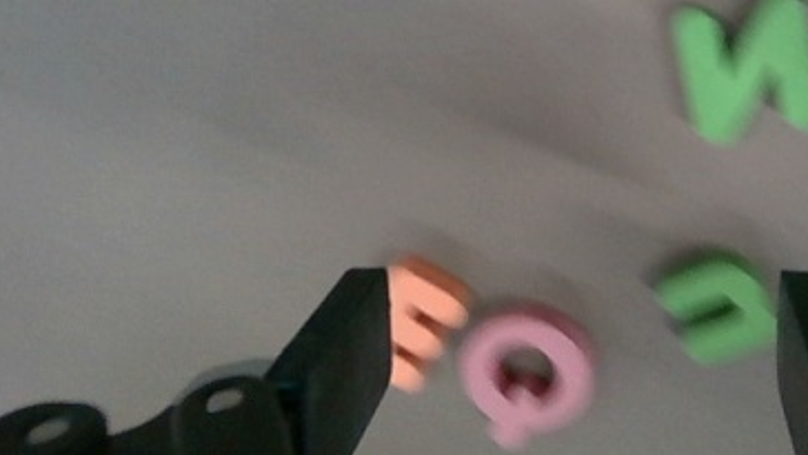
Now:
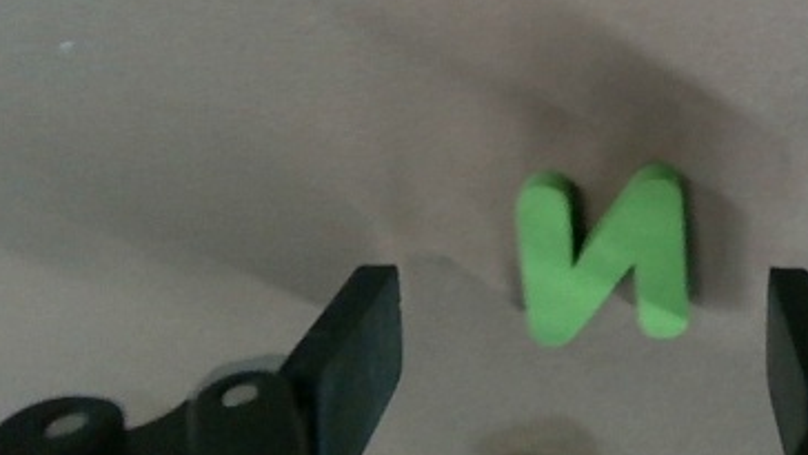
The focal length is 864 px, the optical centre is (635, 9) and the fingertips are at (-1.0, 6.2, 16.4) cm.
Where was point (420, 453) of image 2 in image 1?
[615, 243]
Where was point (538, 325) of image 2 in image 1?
[704, 123]
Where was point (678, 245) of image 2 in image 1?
out of view
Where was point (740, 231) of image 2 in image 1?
out of view
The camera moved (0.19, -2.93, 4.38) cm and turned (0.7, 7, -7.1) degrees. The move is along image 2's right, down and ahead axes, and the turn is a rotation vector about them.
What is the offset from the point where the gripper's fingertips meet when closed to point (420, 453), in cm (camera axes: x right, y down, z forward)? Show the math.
Match in image 1: (615, 243)
Lens distortion: small
Without the rotation = (615, 243) rotated by (-0.7, -7, 7.1) degrees = (479, 246)
Parallax in y = 246 − 453 = -207 px
Pixels from centre = 246 − 9 = 237 px
Depth = (focal length × move down − pixels from centre × move ahead) ÷ parallax = (864 × (-2.93) − 237 × 4.38) ÷ (-207) = (-2531.52 − 1038.06) ÷ (-207) = -3569.58 ÷ (-207) = 17.2 cm
Right of the camera = (x − centre x) × depth ÷ focal length = (420 − 635) × 17.2 ÷ 864 = -4.3 cm
Down from the camera = (y − centre y) × depth ÷ focal length = (453 − 9) × 17.2 ÷ 864 = 8.8 cm
From the fingertips = (right, down, depth) − fingertips = (-4.3, 8.8, 17.2) − (-1.0, 6.2, 16.4) = (-3.3, 2.6, 0.8) cm
Between the fingers? no
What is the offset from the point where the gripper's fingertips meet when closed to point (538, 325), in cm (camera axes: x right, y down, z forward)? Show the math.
Match in image 1: (704, 123)
Lens distortion: small
Without the rotation = (704, 123) rotated by (-0.7, -7, 7.1) degrees = (583, 135)
Parallax in y = 135 − 325 = -190 px
Pixels from centre = 135 − 9 = 126 px
Depth = (focal length × move down − pixels from centre × move ahead) ÷ parallax = (864 × (-2.93) − 126 × 4.38) ÷ (-190) = (-2531.52 − 551.88) ÷ (-190) = -3083.4 ÷ (-190) = 16.2 cm
Right of the camera = (x − centre x) × depth ÷ focal length = (538 − 635) × 16.2 ÷ 864 = -1.8 cm
Down from the camera = (y − centre y) × depth ÷ focal length = (325 − 9) × 16.2 ÷ 864 = 5.9 cm
From the fingertips = (right, down, depth) − fingertips = (-1.8, 5.9, 16.2) − (-1.0, 6.2, 16.4) = (-0.8, -0.3, -0.2) cm
Between the fingers? yes
